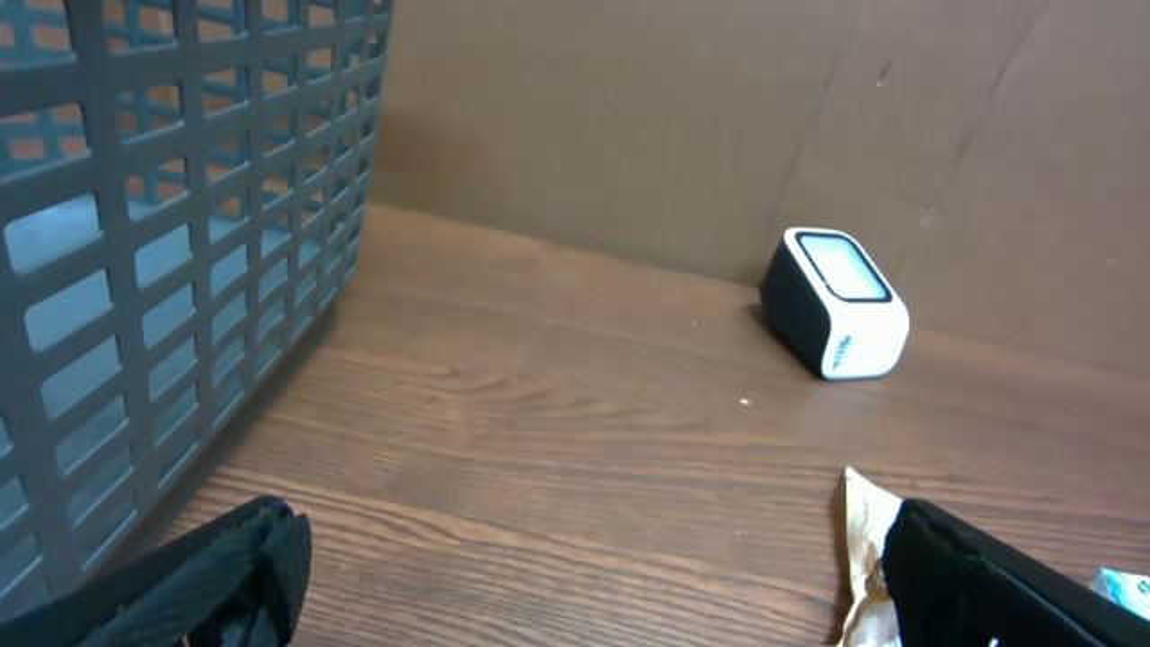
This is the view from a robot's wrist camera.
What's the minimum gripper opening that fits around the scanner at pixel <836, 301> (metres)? 0.143 metres
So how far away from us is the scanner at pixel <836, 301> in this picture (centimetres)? 47.3 centimetres
